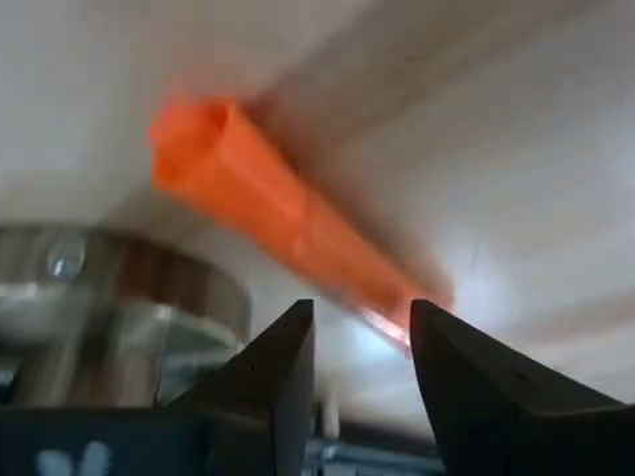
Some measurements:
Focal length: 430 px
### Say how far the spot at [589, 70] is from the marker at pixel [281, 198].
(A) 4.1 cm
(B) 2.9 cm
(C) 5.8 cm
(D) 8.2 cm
(C) 5.8 cm

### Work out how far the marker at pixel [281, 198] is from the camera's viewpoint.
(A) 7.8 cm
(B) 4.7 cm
(A) 7.8 cm

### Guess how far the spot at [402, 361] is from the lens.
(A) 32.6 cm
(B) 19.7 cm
(B) 19.7 cm

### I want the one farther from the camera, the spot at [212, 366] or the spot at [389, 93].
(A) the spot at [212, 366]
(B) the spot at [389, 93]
(A) the spot at [212, 366]

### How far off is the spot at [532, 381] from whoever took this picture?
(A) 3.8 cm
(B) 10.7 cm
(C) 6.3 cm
(C) 6.3 cm

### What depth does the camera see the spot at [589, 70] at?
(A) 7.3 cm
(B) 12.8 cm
(A) 7.3 cm

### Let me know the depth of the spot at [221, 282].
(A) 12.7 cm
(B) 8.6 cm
(A) 12.7 cm

